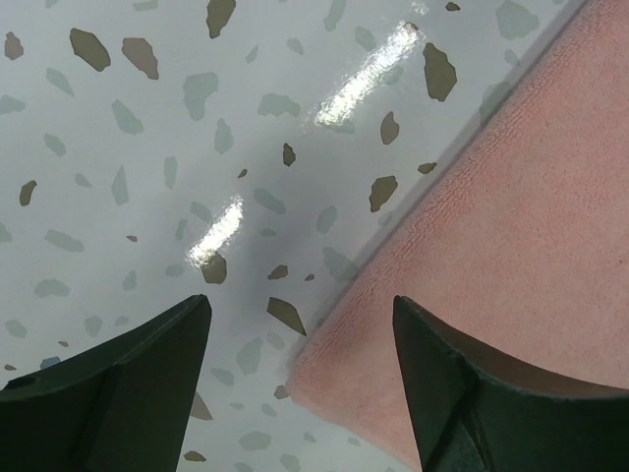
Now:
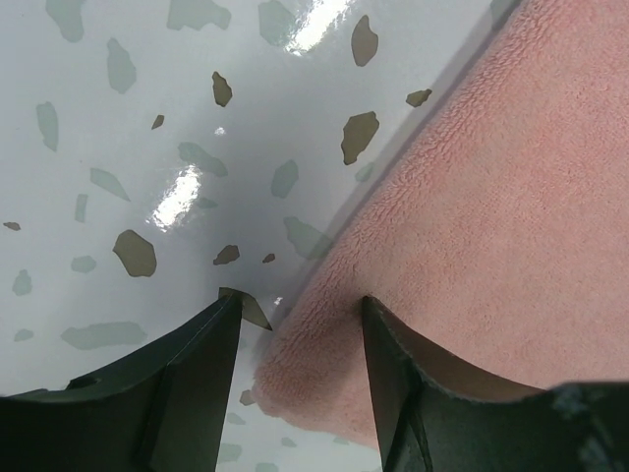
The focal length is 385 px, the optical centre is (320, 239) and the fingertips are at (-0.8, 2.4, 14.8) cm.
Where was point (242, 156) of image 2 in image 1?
[297, 201]
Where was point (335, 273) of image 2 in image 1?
[359, 294]
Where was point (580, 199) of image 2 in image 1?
[547, 250]
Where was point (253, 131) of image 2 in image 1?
[307, 184]
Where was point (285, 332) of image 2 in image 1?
[317, 338]
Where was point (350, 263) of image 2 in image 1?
[370, 286]
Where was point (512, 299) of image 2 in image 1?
[496, 327]
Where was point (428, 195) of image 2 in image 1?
[431, 239]
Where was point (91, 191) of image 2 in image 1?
[190, 217]
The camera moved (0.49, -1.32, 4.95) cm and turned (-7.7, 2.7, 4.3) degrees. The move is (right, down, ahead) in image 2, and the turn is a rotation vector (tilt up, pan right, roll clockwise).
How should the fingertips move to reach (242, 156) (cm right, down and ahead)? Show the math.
Match in image 1: (297, 201)
Lens distortion: small
Corrected for the turn = (297, 201) rotated by (7.7, -2.7, -4.3) degrees = (273, 150)
Disparity in x = 273 − 242 = 31 px
Pixels from centre = 273 − 320 = -47 px
Depth = (focal length × move right − pixels from centre × move ahead) / disparity = (385 × 0.49 − (-47) × 4.95) / 31 = (188.65 − (-232.65)) / 31 = 421.3 / 31 = 13.6 cm
Right of the camera = (x − centre x) × depth / focal length = (242 − 320) × 13.6 / 385 = -2.8 cm
Down from the camera = (y − centre y) × depth / focal length = (156 − 239) × 13.6 / 385 = -2.9 cm
From the fingertips = (right, down, depth) − fingertips = (-2.8, -2.9, 13.6) − (-0.8, 2.4, 14.8) = (-2.0, -5.3, -1.2) cm
Would the fingertips close on that exact spot? no
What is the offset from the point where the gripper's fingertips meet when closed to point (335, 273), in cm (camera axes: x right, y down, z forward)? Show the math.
Match in image 1: (359, 294)
Lens distortion: small
Corrected for the turn = (359, 294) rotated by (7.7, -2.7, -4.3) degrees = (342, 239)
Disparity in y = 239 − 273 = -34 px
Pixels from centre = 239 − 239 = 0 px
Depth = (focal length × move down − pixels from centre × move ahead) / disparity = (385 × (-1.32) − 0 × 4.95) / (-34) = (-508.2 − 0) / (-34) = -508.2 / (-34) = 14.9 cm
Right of the camera = (x − centre x) × depth / focal length = (335 − 320) × 14.9 / 385 = 0.6 cm
Down from the camera = (y − centre y) × depth / focal length = (273 − 239) × 14.9 / 385 = 1.3 cm
From the fingertips = (right, down, depth) − fingertips = (0.6, 1.3, 14.9) − (-0.8, 2.4, 14.8) = (1.4, -1.1, 0.1) cm
Would the fingertips close on that exact spot? maybe
